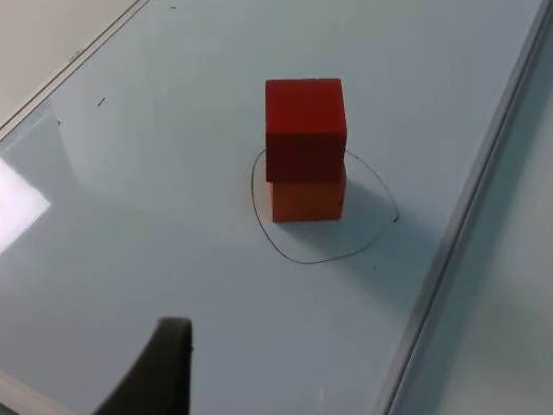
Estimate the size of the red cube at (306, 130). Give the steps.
Actual size ≈ 6.7 cm
Opposite edges: (306, 80), (306, 182)
Size in pixels = 182 - 80 = 102 px
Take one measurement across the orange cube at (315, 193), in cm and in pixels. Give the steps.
Actual size ≈ 4.9 cm
Opposite edges: (272, 196), (344, 192)
Size in pixels = sqrt((344 - 272)^2 + (196 - 192)^2) = 72 px
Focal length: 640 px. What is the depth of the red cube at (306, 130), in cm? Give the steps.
Distance = focal length * actual size / size in pixels = 640 * 6.7 / 102 = 42.0 cm
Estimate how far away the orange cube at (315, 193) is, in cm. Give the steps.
Distance = focal length * actual size / size in pixels = 640 * 4.9 / 72 = 43.6 cm
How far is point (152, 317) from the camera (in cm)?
43.2
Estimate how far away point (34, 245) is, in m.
0.482
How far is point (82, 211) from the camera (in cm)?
49.9
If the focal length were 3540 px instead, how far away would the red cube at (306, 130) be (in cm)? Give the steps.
Distance = focal length * actual size / size in pixels = 3540 * 6.7 / 102 = 232.5 cm
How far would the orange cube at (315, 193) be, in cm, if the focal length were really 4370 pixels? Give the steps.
Distance = focal length * actual size / size in pixels = 4370 * 4.9 / 72 = 297.4 cm
